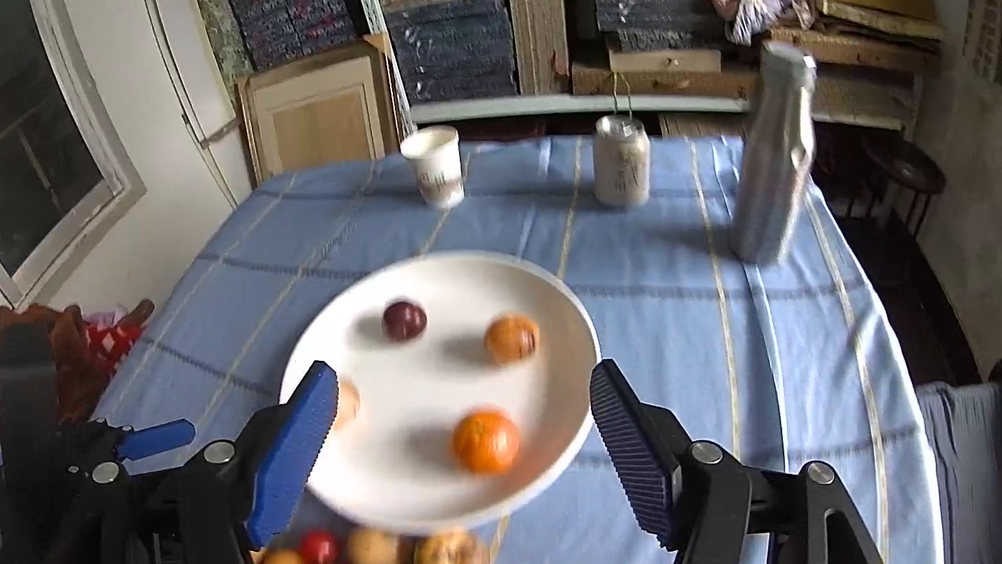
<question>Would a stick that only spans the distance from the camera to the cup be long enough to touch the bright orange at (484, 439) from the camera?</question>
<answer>Yes.</answer>
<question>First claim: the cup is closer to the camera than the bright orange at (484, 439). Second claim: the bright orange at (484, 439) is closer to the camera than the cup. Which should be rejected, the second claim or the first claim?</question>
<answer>The first claim.</answer>
